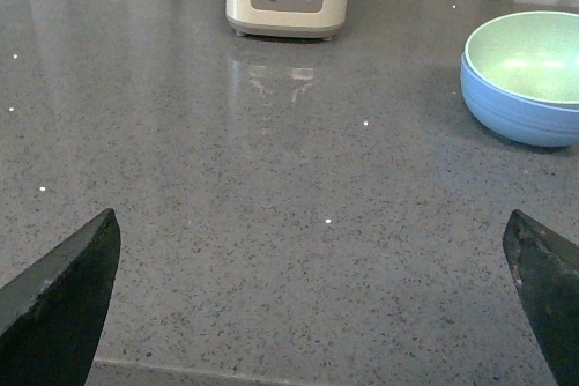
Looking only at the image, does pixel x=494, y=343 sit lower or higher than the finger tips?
Pixel x=494, y=343 is lower in the image.
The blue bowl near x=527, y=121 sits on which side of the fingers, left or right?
Right, judging by the image.
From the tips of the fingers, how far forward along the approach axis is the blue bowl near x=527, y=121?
Approximately 25.1 cm.
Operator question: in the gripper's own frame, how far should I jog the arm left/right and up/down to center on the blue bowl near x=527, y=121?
It's 20.8 cm right and 11.3 cm down.
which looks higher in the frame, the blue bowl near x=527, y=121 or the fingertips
The blue bowl near x=527, y=121 is higher in the frame.
